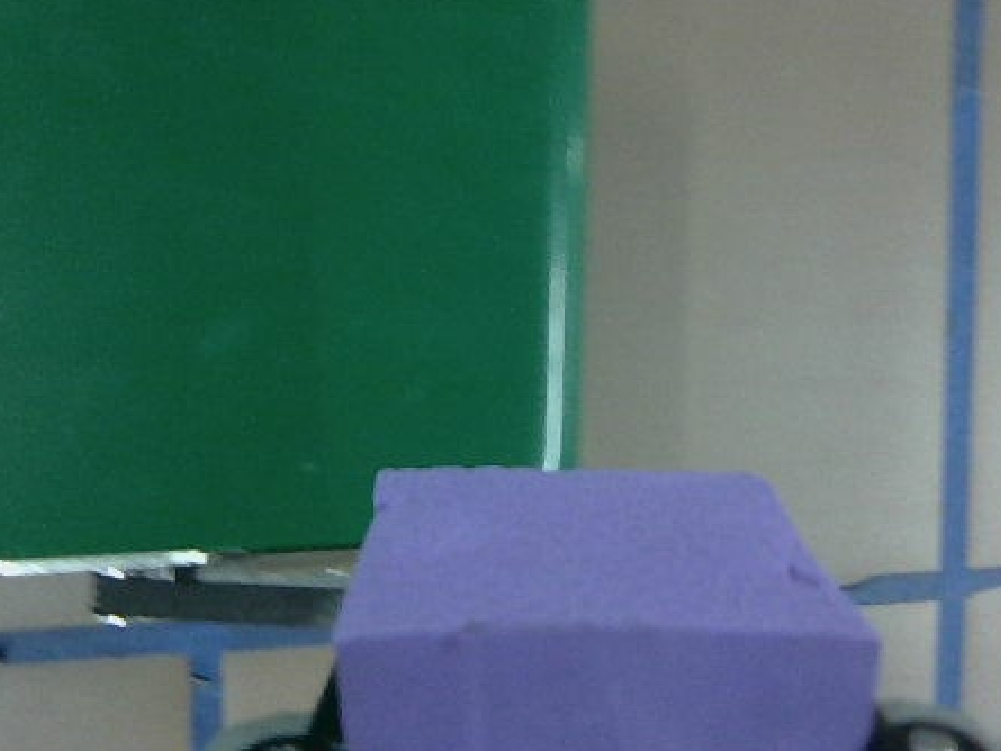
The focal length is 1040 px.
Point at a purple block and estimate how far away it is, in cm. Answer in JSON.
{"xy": [579, 641], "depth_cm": 10.7}
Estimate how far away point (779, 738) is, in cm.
10.9
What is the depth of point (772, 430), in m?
0.33
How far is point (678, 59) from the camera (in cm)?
31.6
